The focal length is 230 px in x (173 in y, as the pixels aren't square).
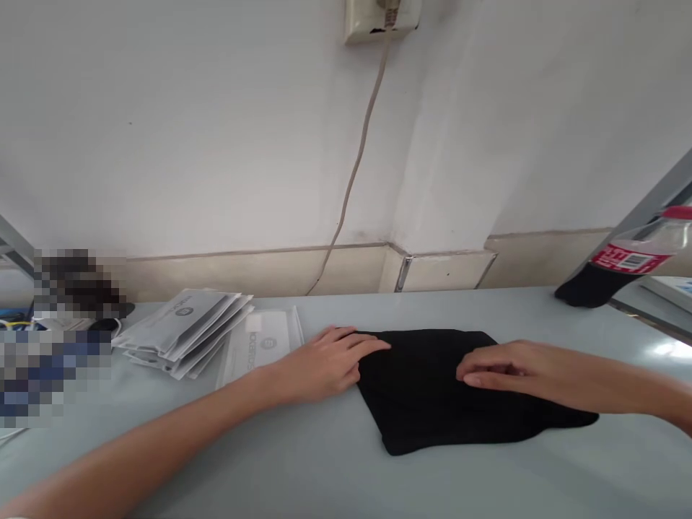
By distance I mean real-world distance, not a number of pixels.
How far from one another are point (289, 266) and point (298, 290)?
99 mm

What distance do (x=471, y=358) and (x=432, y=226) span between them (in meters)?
0.28

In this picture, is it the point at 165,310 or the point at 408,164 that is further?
the point at 408,164

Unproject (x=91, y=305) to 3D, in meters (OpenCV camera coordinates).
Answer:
(-0.510, 0.126, 0.346)

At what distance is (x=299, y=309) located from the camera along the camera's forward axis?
46.3 cm

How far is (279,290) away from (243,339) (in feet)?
0.72

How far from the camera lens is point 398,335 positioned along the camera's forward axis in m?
0.40

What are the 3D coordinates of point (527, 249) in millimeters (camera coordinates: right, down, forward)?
(414, -30, 689)

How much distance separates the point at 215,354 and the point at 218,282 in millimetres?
257

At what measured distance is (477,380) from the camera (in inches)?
12.52

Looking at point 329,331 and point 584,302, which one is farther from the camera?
point 584,302

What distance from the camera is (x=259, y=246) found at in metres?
0.50

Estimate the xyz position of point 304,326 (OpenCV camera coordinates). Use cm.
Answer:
(-8.3, 16.8, 42.4)

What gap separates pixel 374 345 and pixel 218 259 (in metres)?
0.40

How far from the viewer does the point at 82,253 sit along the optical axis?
33.4cm

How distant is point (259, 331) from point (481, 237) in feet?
1.62

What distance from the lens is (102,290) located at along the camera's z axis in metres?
0.36

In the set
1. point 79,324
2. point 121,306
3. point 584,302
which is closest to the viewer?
point 79,324

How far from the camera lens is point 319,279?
0.57 meters

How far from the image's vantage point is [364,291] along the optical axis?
25.66 inches

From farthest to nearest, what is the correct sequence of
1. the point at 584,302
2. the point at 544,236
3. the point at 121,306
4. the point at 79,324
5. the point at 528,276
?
the point at 528,276 > the point at 544,236 > the point at 584,302 > the point at 121,306 > the point at 79,324

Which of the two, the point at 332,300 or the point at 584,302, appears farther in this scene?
the point at 584,302

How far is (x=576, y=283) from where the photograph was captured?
58.0 cm
